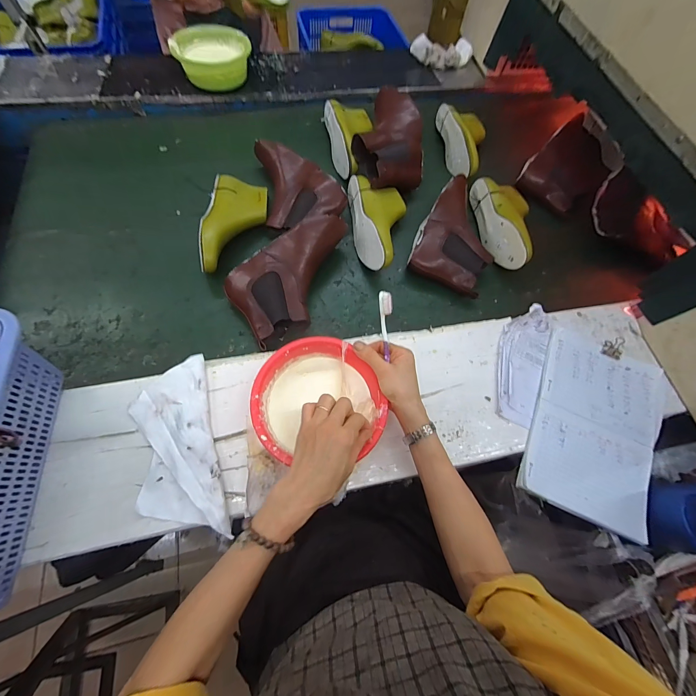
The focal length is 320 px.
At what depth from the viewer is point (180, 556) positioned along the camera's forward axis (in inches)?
41.70

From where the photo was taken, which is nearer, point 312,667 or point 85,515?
point 312,667

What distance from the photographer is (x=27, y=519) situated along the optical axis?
422mm

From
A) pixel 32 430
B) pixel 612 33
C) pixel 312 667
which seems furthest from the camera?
pixel 612 33

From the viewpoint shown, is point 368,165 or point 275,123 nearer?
point 368,165

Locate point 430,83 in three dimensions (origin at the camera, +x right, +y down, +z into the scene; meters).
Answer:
(0.249, -0.804, 0.962)

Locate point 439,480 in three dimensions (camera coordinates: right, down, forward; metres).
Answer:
(0.122, 0.175, 0.419)

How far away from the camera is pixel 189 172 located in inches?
29.64

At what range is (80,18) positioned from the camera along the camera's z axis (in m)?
1.241

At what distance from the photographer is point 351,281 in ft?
2.177

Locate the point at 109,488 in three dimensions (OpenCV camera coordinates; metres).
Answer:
(-0.344, 0.203, 0.457)

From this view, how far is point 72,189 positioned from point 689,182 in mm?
1207

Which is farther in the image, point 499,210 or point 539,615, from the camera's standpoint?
point 499,210

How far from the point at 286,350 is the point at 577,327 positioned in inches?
22.31

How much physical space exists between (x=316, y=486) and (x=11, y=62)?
1323mm

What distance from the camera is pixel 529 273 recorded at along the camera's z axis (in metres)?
0.699

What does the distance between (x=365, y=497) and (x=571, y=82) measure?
986 millimetres

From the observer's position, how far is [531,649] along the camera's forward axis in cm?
25.8

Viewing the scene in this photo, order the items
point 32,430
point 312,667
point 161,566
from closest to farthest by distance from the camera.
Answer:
point 312,667, point 32,430, point 161,566

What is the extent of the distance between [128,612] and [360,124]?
5.159 feet

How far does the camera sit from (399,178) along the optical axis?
2.353 ft

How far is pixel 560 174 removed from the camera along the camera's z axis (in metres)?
0.803

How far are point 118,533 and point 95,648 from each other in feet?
2.946
